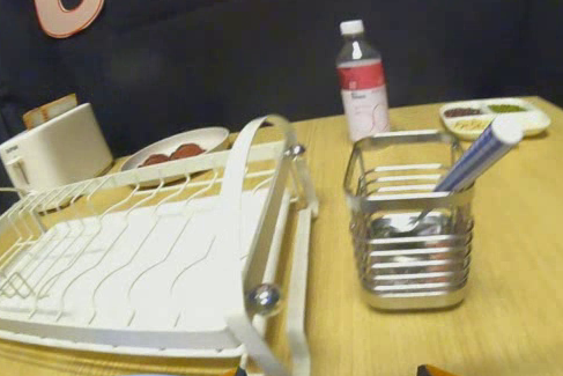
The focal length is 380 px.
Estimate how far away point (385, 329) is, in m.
0.228
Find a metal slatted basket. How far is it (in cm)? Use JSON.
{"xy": [410, 219], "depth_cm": 20.3}
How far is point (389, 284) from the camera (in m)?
0.223
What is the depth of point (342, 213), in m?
0.367
